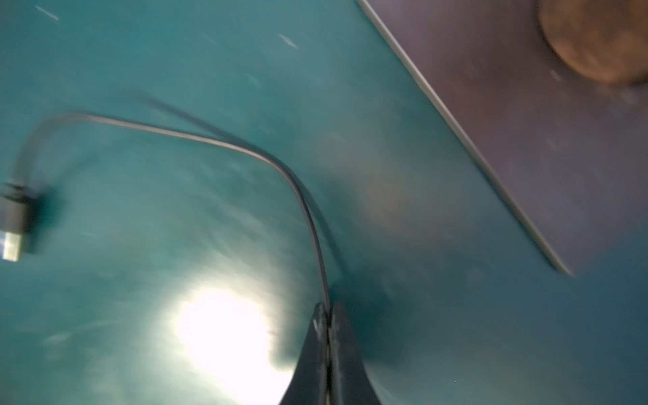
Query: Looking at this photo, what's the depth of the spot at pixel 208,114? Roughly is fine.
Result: Approximately 4 in
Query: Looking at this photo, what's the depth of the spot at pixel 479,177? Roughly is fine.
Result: Approximately 4 in
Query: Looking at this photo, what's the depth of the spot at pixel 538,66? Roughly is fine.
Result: Approximately 4 in
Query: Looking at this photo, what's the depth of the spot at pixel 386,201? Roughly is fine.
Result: Approximately 4 in
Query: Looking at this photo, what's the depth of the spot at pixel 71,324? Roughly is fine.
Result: Approximately 4 in
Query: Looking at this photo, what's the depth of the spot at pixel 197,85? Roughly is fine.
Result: Approximately 4 in
